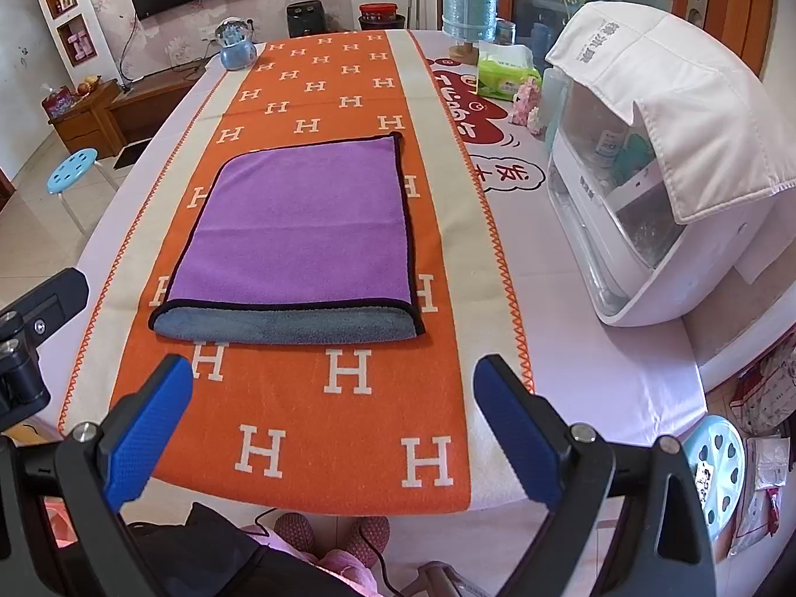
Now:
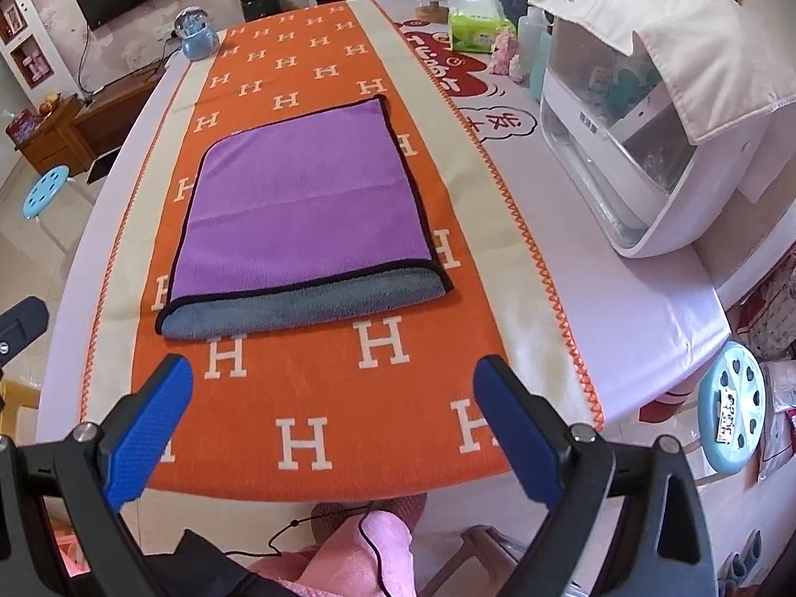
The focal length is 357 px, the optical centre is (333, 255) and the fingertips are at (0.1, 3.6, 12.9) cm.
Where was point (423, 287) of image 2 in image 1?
[396, 327]
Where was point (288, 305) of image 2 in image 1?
[271, 323]
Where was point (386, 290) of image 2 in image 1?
[361, 324]
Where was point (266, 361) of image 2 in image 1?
[242, 371]
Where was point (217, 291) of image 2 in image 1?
[210, 299]
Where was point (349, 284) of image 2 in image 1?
[329, 313]
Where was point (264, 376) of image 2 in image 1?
[237, 383]
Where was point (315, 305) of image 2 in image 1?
[295, 327]
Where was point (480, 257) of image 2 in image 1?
[458, 306]
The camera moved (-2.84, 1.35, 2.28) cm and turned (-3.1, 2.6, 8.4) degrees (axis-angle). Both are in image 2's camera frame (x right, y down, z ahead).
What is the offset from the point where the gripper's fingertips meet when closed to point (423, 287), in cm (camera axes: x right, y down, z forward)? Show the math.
In image 1: (396, 327)
Lens distortion: small
Corrected for the turn = (396, 327) rotated by (3.1, -2.6, -8.4) degrees = (387, 298)
Shift in x = 387 − 423 = -36 px
Pixels from centre = 387 − 333 = 54 px
Depth = (focal length × move right − pixels from centre × move ahead) / shift = (357 × (-2.84) − 54 × 2.28) / (-36) = (-1013.88 − 123.12) / (-36) = -1137 / (-36) = 31.6 cm
Right of the camera ≈ 8.2 cm
Down from the camera ≈ 3.0 cm
Offset = (right, down, depth) − fingertips = (8.2, 3.0, 31.6) − (0.1, 3.6, 12.9) = (8.1, -0.6, 18.7) cm
Between the fingers? no
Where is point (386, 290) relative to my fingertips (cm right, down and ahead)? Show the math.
In image 1: (361, 324)
Lens distortion: small
Corrected for the turn = (361, 324) rotated by (3.1, -2.6, -8.4) degrees = (353, 300)
Shift in x = 353 − 386 = -33 px
Pixels from centre = 353 − 333 = 20 px
Depth = (focal length × move right − pixels from centre × move ahead) / shift = (357 × (-2.84) − 20 × 2.28) / (-33) = (-1013.88 − 45.6) / (-33) = -1059.48 / (-33) = 32.1 cm
Right of the camera = (x − centre x) × depth / focal length = (386 − 333) × 32.1 / 357 = 4.8 cm
Down from the camera = (y − centre y) × depth / focal length = (290 − 255) × 32.1 / 357 = 3.1 cm
Offset = (right, down, depth) − fingertips = (4.8, 3.1, 32.1) − (0.1, 3.6, 12.9) = (4.7, -0.5, 19.2) cm
Between the fingers? no
